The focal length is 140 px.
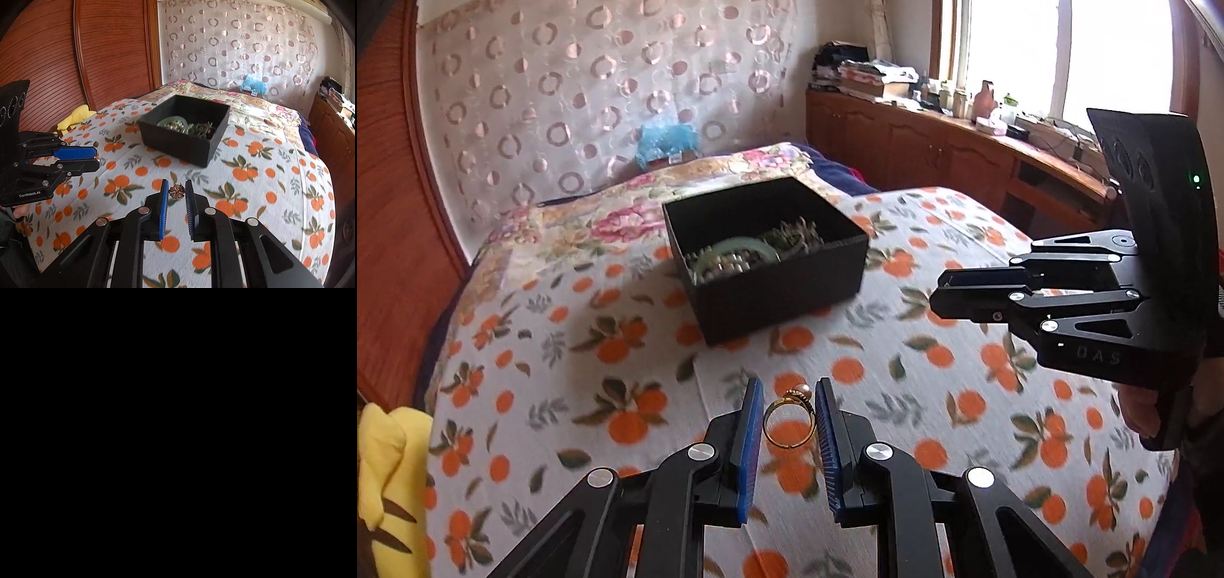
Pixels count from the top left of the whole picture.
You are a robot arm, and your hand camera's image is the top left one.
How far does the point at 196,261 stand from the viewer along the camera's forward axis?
0.361ft

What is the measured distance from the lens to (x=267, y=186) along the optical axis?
0.570 ft

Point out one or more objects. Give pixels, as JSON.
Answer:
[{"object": "green bangle", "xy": [172, 122]}]

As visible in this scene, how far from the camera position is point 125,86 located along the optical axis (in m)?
1.051

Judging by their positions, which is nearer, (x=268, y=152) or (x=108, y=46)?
(x=268, y=152)

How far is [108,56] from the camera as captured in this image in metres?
0.786

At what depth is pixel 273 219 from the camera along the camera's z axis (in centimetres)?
13.3

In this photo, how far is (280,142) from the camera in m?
0.245

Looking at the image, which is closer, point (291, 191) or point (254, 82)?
point (291, 191)

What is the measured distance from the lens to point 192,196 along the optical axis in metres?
0.093

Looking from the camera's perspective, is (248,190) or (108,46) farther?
(108,46)

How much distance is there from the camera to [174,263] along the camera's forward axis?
0.360 ft

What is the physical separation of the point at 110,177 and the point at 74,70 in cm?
88.1

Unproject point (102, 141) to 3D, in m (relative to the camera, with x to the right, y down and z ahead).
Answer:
(-0.168, -0.006, 0.279)

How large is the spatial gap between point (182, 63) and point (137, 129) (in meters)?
2.080

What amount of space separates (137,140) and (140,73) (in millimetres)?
1130

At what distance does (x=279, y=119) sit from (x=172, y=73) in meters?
1.826

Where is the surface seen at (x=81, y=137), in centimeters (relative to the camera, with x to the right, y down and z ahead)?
(-25.2, -2.1, 30.3)
